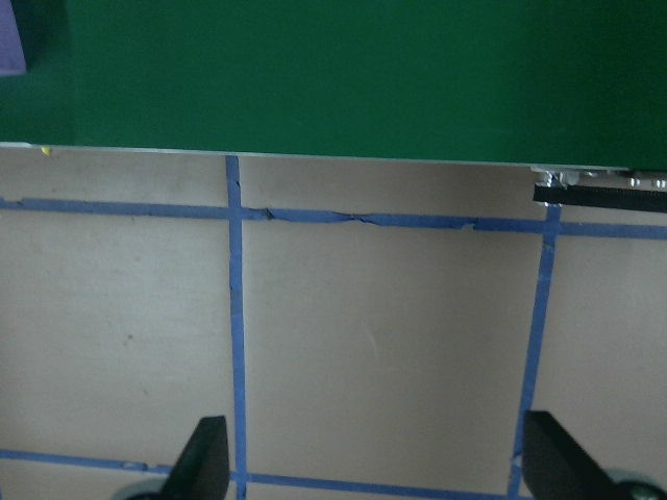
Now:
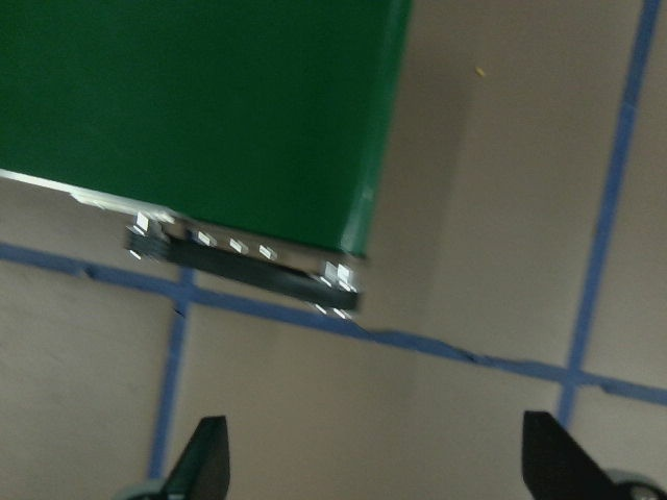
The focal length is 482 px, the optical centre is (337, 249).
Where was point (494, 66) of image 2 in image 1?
out of view
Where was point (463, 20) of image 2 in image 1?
out of view
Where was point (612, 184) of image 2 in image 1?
out of view
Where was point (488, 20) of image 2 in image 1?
out of view
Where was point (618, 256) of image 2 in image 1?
out of view
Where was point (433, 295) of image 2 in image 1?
out of view
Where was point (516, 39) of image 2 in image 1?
out of view
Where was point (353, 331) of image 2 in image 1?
out of view
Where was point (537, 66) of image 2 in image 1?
out of view
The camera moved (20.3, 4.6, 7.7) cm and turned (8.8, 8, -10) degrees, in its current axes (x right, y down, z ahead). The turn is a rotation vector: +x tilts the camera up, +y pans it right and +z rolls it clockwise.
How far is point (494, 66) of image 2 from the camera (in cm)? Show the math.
Same point in image 1: out of view, so can't triangulate
Depth by eye ≈ 28.5 cm
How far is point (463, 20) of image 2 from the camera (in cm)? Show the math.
Same point in image 1: out of view, so can't triangulate
Depth by eye ≈ 28.3 cm
